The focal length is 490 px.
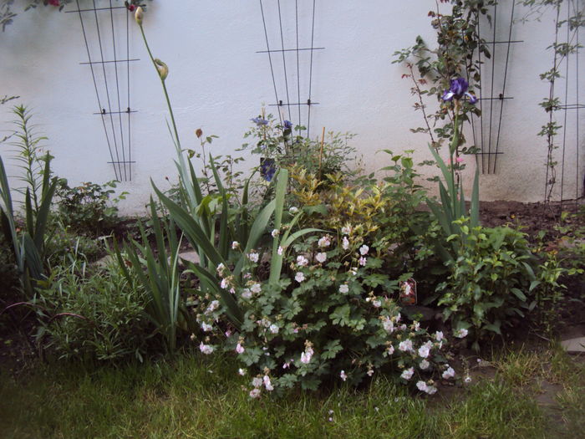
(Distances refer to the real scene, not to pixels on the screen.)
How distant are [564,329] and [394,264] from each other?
81 centimetres

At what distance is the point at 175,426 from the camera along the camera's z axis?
6.03 ft

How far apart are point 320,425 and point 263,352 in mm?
348

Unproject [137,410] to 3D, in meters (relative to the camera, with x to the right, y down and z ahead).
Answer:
(-0.61, 0.75, 1.92)

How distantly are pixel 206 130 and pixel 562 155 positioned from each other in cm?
269

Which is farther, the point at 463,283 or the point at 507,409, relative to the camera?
the point at 463,283

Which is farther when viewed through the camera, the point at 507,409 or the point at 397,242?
the point at 397,242

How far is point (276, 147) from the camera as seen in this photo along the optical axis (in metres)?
3.35

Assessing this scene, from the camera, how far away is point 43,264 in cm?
270

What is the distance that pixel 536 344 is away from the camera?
2137 millimetres

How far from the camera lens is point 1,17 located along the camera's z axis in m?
3.90

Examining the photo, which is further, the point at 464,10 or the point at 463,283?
the point at 464,10

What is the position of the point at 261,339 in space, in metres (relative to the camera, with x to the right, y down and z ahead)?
(-0.13, 0.50, 2.02)

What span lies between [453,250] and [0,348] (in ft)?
7.21

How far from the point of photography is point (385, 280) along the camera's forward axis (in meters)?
2.04

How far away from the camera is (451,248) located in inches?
92.3

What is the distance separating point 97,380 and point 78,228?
179cm

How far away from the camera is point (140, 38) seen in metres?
3.78

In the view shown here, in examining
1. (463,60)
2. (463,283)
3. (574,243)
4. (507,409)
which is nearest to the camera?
(507,409)

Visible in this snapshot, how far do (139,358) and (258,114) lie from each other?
220 centimetres

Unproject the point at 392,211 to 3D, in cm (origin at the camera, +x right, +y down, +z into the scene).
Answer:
(48, -4, 236)

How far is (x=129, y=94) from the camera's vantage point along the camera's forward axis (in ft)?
12.8

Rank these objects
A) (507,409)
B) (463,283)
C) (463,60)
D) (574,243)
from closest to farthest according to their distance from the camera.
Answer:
(507,409)
(463,283)
(574,243)
(463,60)
